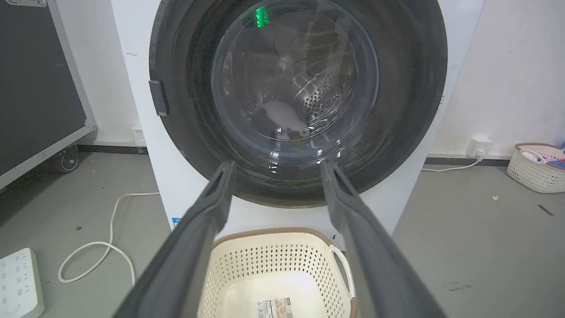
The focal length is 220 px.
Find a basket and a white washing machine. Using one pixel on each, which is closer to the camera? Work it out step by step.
Basket: pixel (275, 278), depth ≈ 57.7 cm
White washing machine: pixel (297, 83), depth ≈ 43.3 cm
Compare the depths: 43.3 < 57.7
Closer: white washing machine
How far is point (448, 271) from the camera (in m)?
0.613
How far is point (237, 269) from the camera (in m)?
0.553
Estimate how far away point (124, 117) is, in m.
1.024
